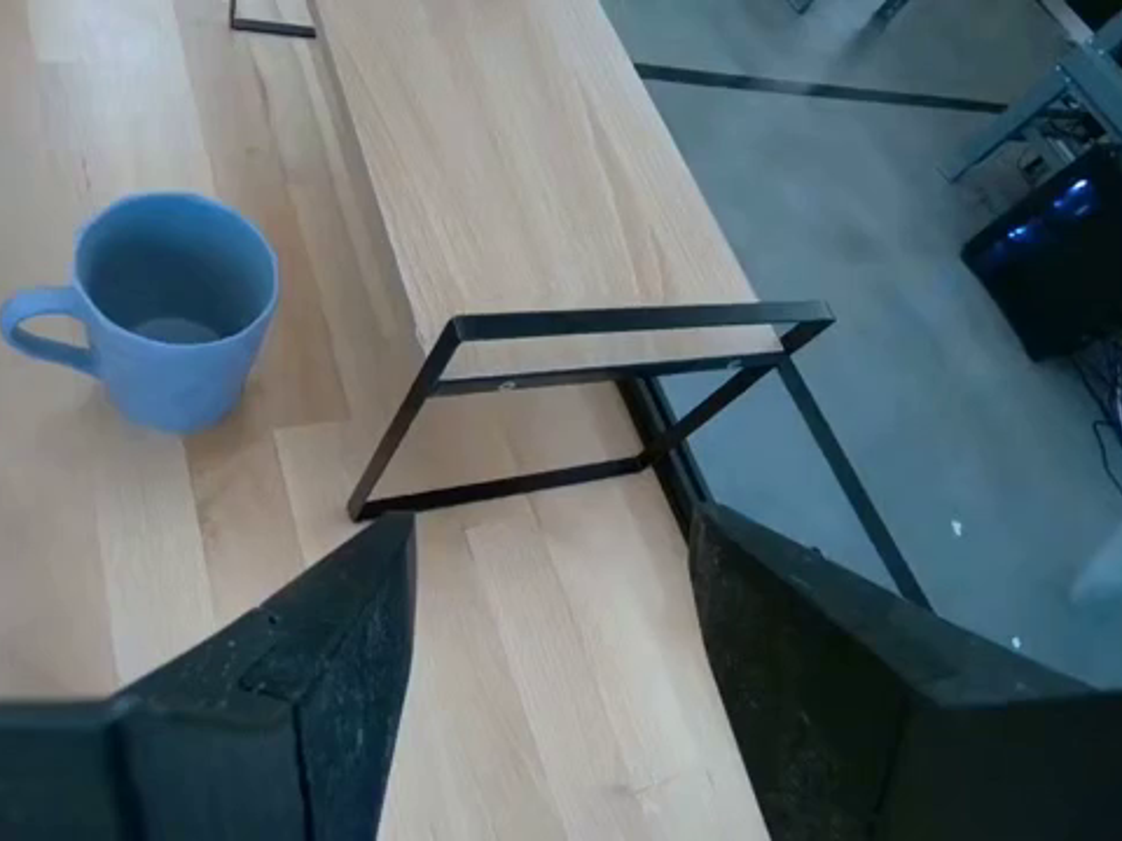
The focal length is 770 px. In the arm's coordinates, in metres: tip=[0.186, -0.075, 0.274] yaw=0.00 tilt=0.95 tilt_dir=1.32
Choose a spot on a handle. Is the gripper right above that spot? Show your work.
Handle: at (54, 300)
Where the gripper would land: (289, 778)
Gap right in the picture ≈ -0.133 m
Gap up in the picture ≈ 0.171 m
Picture right, in the arm's axes = (cos(yaw), sin(yaw)) = (cos(0.00), sin(0.00)) = (1.000, 0.000)
Picture up, in the arm's axes = (-sin(yaw), cos(yaw)) = (0.000, 1.000)
Move = gap right * picture right + gap up * picture up = -0.133 * (1.000, 0.000) + 0.171 * (0.000, 1.000) = (-0.133, 0.171) m
Target = tip + move = (0.186, -0.075) + (-0.133, 0.171) = (0.053, 0.096) m
Length of the move = sqrt((-0.133)^2 + 0.171^2) = 0.217 m
Lined up (within 0.02 m)? 0.217 >= 0.02, so no
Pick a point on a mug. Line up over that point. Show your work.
Mug: at (169, 295)
Where the gripper would land: (289, 778)
Gap right in the picture ≈ -0.098 m
Gap up in the picture ≈ 0.226 m
Picture right, in the arm's axes = (cos(yaw), sin(yaw)) = (cos(0.00), sin(0.00)) = (1.000, 0.000)
Picture up, in the arm's axes = (-sin(yaw), cos(yaw)) = (0.000, 1.000)
Move = gap right * picture right + gap up * picture up = -0.098 * (1.000, 0.000) + 0.226 * (0.000, 1.000) = (-0.098, 0.226) m
Target = tip + move = (0.186, -0.075) + (-0.098, 0.226) = (0.088, 0.151) m
Length of the move = sqrt((-0.098)^2 + 0.226^2) = 0.246 m
Lined up before moving (within 0.02 m)? 0.246 >= 0.02, so no
